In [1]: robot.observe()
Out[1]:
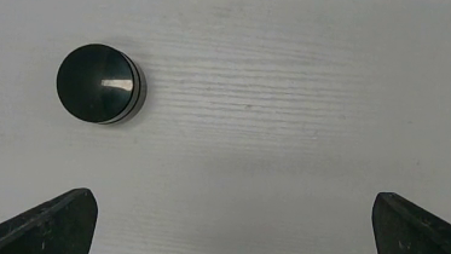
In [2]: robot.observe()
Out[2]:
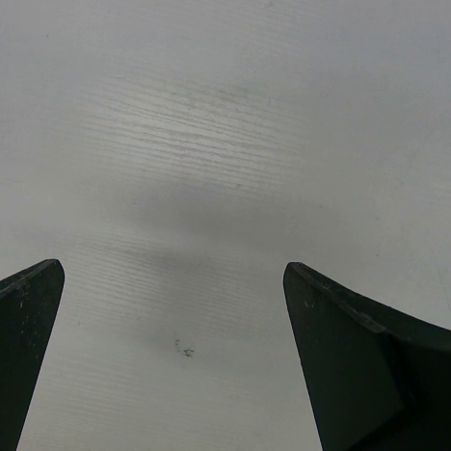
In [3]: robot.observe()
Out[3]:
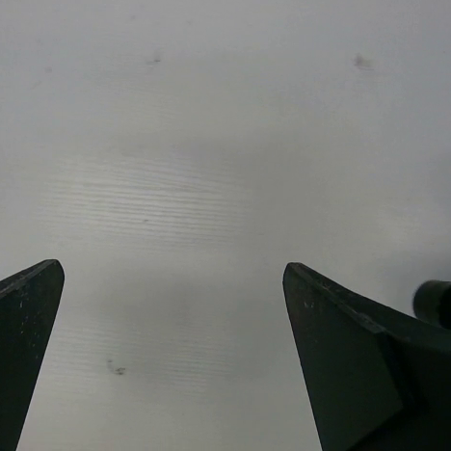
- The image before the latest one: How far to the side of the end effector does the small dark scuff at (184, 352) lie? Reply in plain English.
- To be in line with the small dark scuff at (184, 352), the fingertips should slide 4 mm to the right.
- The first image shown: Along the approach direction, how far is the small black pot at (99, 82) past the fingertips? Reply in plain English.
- Depth-wise, along the approach, the small black pot at (99, 82) lies in front of the fingers by 115 mm.
